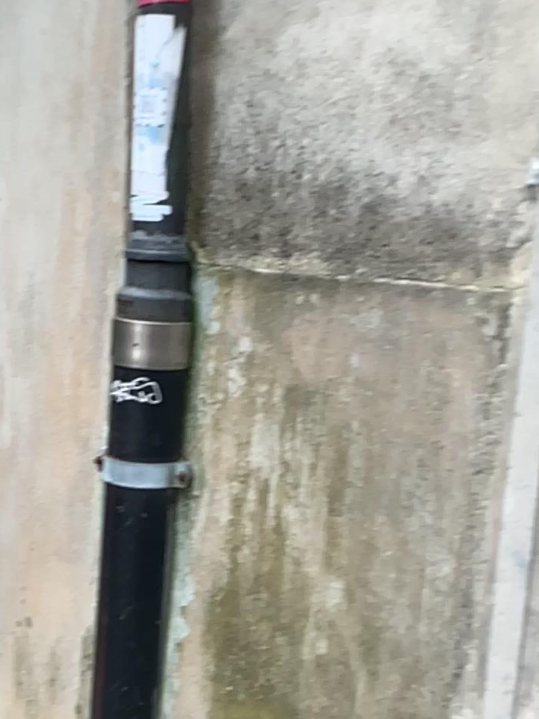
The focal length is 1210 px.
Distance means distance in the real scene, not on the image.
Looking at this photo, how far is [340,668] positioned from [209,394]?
0.41 meters

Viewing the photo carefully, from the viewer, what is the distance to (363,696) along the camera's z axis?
1.59m

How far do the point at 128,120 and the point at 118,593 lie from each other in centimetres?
67

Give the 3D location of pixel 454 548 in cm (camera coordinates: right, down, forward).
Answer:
(23, 23, 151)

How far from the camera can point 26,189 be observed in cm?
188

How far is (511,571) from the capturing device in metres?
1.47

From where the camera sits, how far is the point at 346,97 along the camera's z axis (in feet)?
5.27

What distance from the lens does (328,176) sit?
1615 millimetres

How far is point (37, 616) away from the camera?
1870 mm

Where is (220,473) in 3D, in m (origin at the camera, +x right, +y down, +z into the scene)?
(-0.07, 0.16, 1.69)

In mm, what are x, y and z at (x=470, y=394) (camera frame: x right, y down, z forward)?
(244, 42, 1492)

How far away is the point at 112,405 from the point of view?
1.69m

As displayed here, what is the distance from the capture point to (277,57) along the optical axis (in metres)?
1.66

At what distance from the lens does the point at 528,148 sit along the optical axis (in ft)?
4.81
